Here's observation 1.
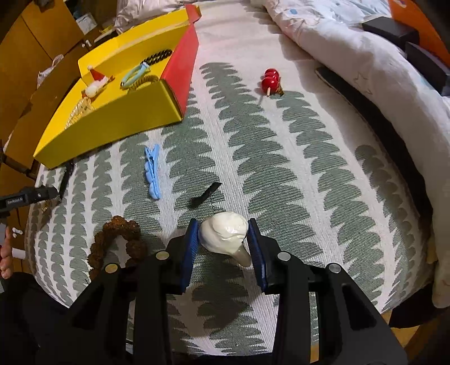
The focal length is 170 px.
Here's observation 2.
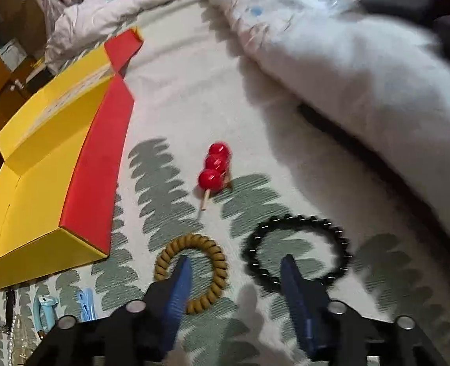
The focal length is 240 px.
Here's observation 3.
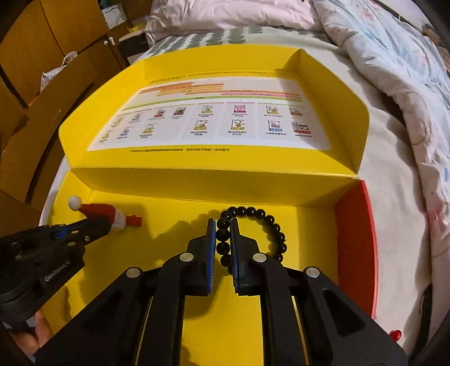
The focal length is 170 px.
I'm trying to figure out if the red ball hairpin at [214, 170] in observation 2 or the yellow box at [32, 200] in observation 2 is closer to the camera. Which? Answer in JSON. {"answer": "red ball hairpin"}
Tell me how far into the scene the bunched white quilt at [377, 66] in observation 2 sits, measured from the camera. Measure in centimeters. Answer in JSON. {"answer_cm": 11.9}
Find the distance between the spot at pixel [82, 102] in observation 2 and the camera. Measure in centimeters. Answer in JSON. {"answer_cm": 32.2}
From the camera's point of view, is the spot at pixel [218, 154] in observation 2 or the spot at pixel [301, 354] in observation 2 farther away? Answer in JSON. {"answer": "spot at pixel [218, 154] in observation 2"}
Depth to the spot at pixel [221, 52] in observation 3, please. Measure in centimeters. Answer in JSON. {"answer_cm": 25.9}
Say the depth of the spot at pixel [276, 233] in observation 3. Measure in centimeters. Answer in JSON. {"answer_cm": 14.4}
